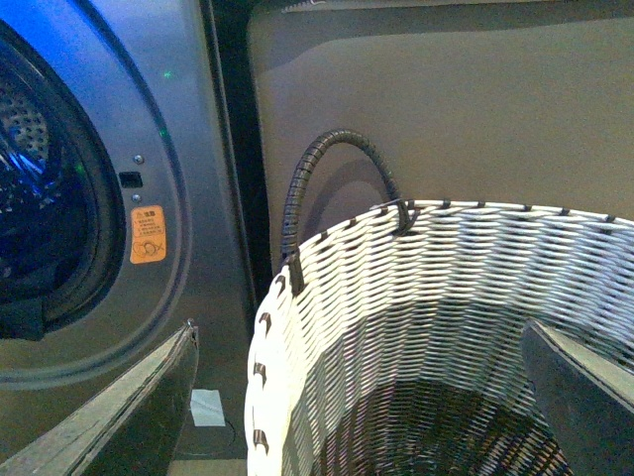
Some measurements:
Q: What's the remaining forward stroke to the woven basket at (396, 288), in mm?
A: 260mm from the fingertips.
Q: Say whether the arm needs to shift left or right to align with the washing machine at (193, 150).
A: Easy: left.
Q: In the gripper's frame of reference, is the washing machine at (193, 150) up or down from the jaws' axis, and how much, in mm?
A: Shift 31mm down.
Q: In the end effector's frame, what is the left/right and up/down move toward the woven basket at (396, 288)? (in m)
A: Go 0.074m to the right and 0.179m down.
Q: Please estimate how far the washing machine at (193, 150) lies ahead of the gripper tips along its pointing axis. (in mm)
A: About 257mm.
